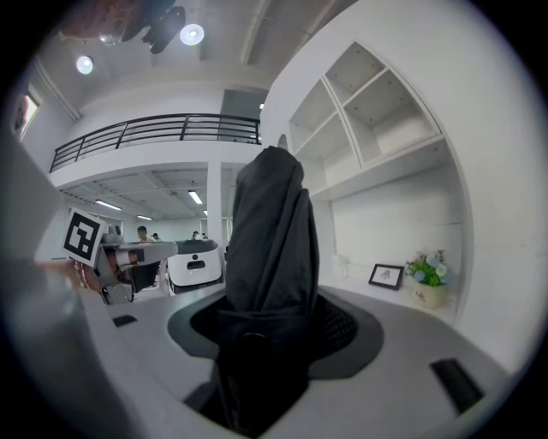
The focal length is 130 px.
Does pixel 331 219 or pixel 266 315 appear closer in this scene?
pixel 266 315

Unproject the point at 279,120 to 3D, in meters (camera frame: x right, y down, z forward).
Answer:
(0.057, -1.413, 1.563)

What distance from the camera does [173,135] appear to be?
1.930 metres

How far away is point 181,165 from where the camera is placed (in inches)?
75.67

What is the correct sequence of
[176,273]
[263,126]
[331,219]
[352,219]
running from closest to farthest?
[352,219]
[331,219]
[176,273]
[263,126]

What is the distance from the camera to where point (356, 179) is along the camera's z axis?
46.9 cm

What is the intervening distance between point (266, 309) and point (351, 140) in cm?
59.2

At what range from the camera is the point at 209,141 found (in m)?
2.006

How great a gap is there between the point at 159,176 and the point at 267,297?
3.802 meters

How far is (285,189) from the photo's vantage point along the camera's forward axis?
8.7cm

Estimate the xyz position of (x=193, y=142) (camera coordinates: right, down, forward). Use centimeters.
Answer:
(-148.7, -139.6, 189.1)

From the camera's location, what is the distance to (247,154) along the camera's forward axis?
7.429ft

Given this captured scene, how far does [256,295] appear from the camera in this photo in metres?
0.073

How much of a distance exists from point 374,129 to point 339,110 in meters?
0.244

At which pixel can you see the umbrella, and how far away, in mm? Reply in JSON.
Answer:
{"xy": [271, 240], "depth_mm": 80}

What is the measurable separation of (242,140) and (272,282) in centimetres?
313.6

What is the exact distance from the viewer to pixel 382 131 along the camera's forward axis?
464 millimetres

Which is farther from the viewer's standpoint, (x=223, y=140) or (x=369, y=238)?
(x=223, y=140)
